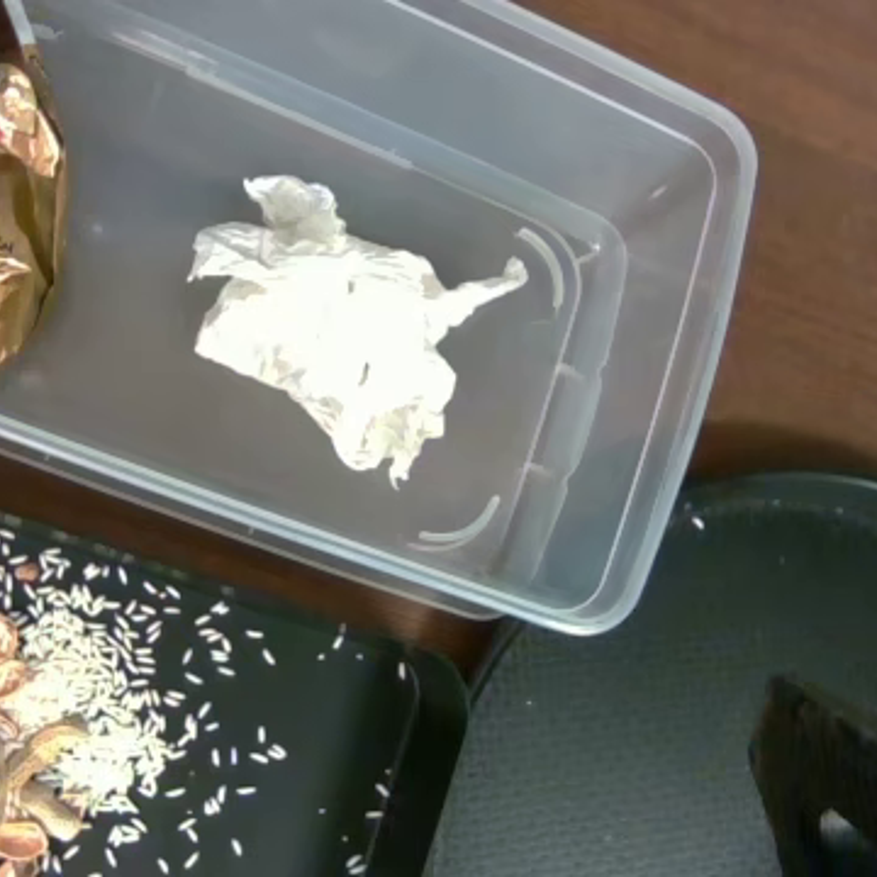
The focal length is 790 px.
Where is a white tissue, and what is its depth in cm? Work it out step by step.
Location: (330, 320)
Edges: (197, 236), (455, 375)
Size in the image = √((455 − 197)² + (375 − 236)²) = 293 px
Actual size ≈ 11.2 cm
Depth = focal length × actual size ÷ size in the image = 790 × 11.2 ÷ 293 = 30.2 cm
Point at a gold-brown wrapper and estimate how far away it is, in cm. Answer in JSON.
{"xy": [3, 288], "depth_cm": 28.9}
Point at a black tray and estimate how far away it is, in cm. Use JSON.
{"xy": [361, 702], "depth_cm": 32.7}
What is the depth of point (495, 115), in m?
0.313
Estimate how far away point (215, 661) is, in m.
0.319
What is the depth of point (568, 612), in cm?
24.6
